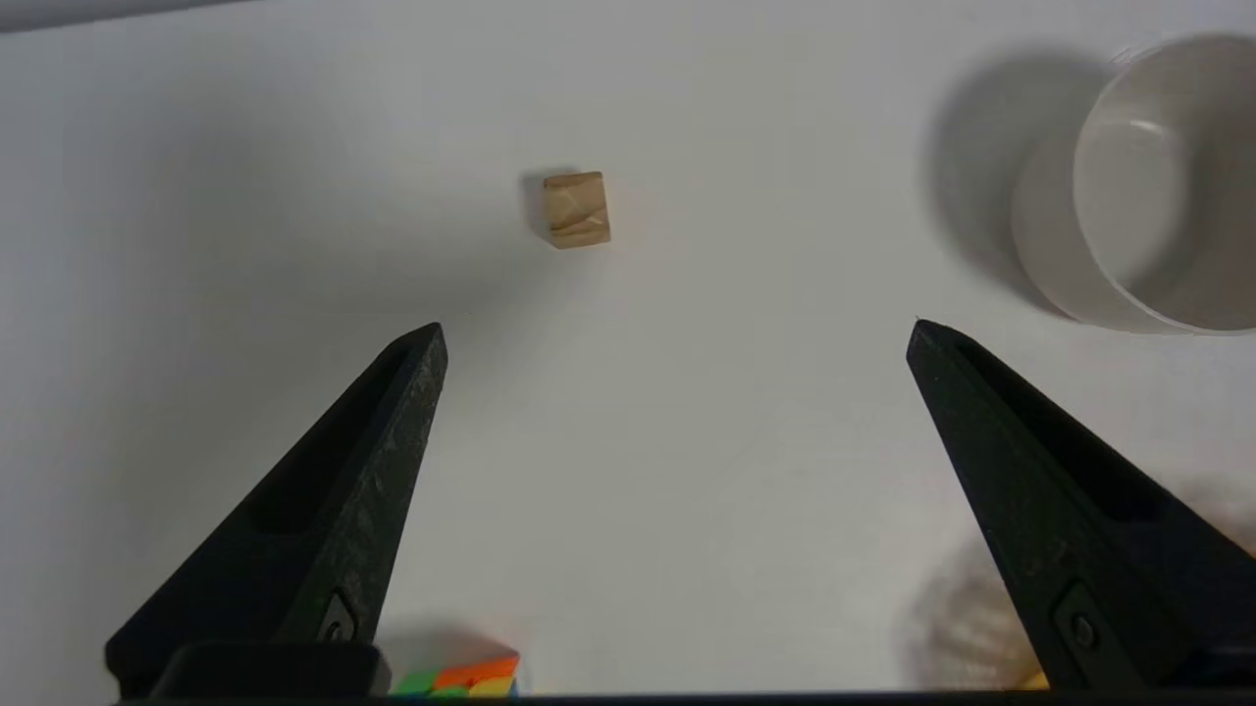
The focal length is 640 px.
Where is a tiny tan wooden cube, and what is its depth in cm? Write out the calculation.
Pixel: (577, 219)
Edge pixels: (571, 175), (580, 247)
Size in the image = sqrt((580 - 571)^2 + (247 - 175)^2) = 73 px
Real size ≈ 3.0 cm
Distance from the camera = focal length * real size / size in the image = 640 * 3.0 / 73 = 26.3 cm
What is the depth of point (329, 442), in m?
0.089
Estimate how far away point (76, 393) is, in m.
0.286
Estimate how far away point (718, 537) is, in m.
0.285
